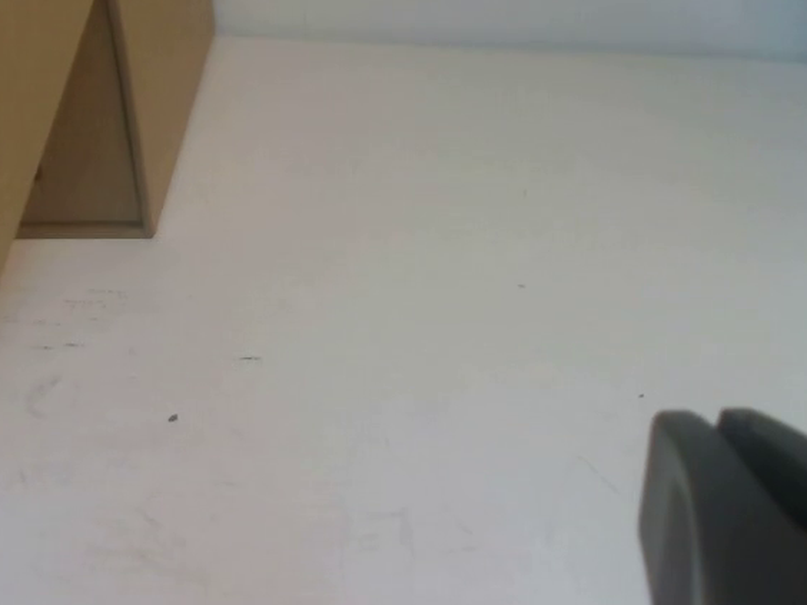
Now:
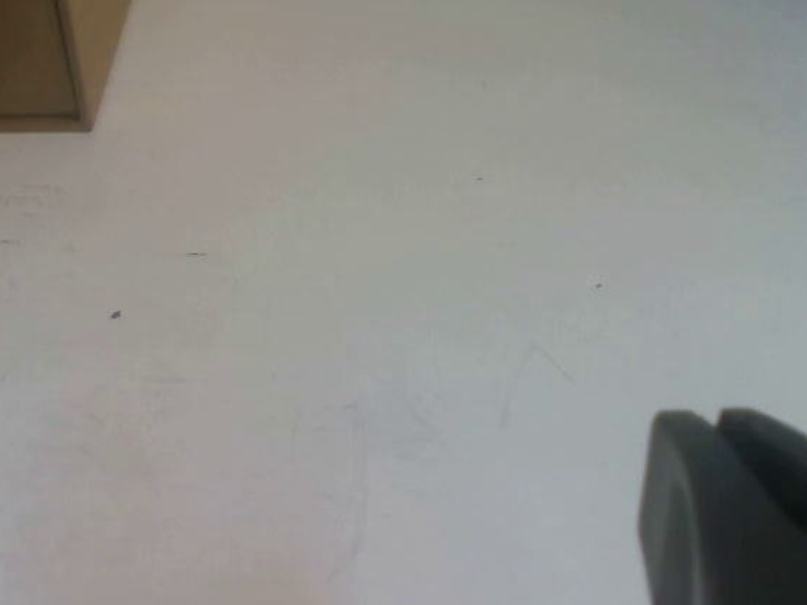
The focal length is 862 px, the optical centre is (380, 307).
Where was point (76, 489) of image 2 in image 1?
[131, 594]
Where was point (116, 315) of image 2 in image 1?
[173, 418]
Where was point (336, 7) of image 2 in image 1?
[385, 116]
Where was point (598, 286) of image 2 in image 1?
[642, 395]
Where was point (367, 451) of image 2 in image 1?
[412, 561]
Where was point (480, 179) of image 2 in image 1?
[523, 285]
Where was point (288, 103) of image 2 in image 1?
[338, 210]
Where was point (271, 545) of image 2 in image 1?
out of view
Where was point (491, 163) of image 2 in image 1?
[534, 269]
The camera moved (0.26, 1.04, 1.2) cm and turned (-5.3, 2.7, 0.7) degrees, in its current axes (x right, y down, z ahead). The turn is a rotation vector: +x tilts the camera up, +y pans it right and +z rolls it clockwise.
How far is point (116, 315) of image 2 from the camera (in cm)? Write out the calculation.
Match in image 1: (173, 418)
Lens distortion: small
Corrected for the turn = (173, 418) rotated by (5.3, -2.7, -0.7) degrees = (132, 341)
Shift in y = 341 - 315 = 26 px
Pixels from centre = 341 - 307 = 34 px
Depth = (focal length * move down - pixels from centre * move ahead) / shift = (862 * 1.04 - 34 * 1.2) / 26 = (896.48 - 40.8) / 26 = 855.68 / 26 = 32.9 cm
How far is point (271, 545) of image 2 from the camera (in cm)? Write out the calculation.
Match in image 1: out of view, so can't triangulate
Depth by eye: about 26.2 cm
